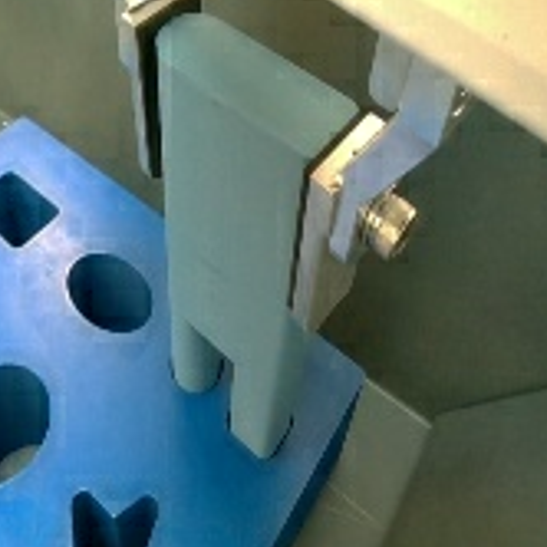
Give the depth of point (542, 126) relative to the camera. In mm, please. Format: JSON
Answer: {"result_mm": 72}
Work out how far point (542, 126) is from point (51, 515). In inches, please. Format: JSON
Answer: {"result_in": 6.7}
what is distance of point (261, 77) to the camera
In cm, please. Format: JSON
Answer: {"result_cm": 12.3}
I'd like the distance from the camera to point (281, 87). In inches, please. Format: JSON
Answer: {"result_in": 4.8}
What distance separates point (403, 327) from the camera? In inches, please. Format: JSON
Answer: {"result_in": 10.6}
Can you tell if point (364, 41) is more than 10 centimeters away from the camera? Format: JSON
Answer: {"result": true}
